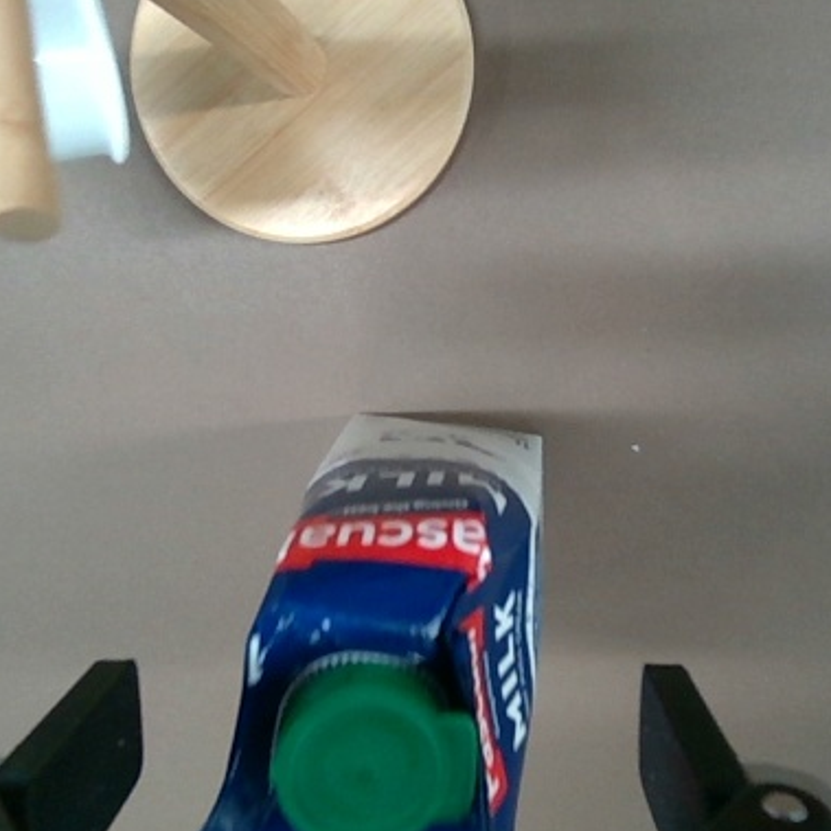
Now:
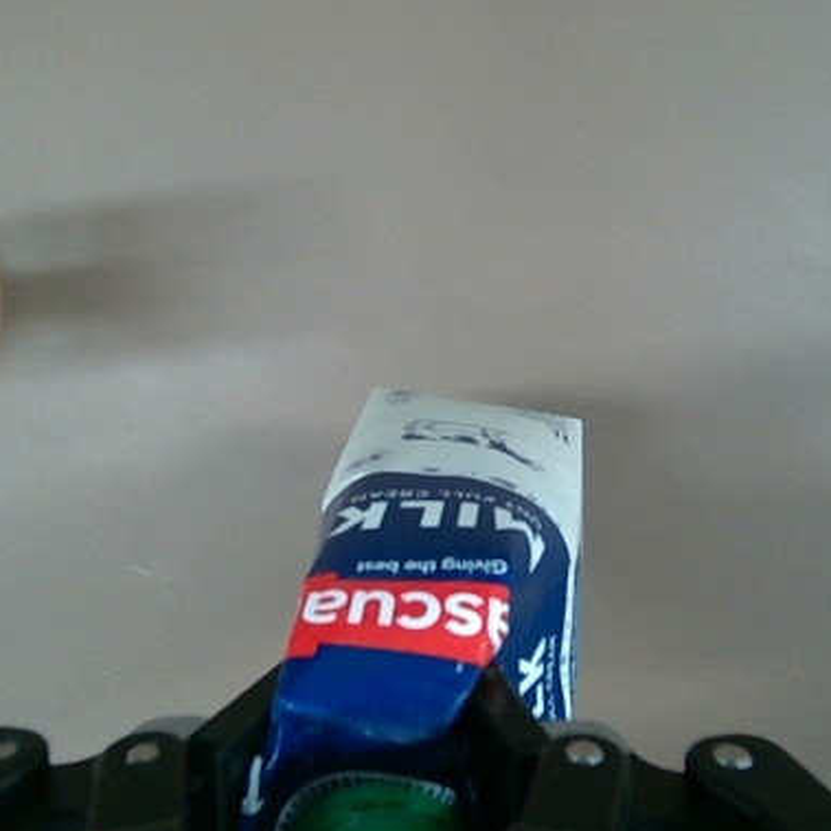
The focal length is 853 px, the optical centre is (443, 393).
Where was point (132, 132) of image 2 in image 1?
out of view
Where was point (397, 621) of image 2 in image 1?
moved
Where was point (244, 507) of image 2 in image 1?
[774, 367]
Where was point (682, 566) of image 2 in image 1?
out of view
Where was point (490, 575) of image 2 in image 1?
moved
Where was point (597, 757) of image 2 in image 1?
on the gripper
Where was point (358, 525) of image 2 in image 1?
moved
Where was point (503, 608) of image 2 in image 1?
moved
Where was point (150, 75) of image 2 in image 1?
out of view
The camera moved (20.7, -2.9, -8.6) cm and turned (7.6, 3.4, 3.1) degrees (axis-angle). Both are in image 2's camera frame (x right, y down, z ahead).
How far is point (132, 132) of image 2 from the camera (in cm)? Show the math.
Same point in image 1: out of view, so can't triangulate
Depth ≈ 41.2 cm
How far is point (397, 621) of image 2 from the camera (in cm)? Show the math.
Same point in image 1: it moved, so can't triangulate
Depth ≈ 13.4 cm
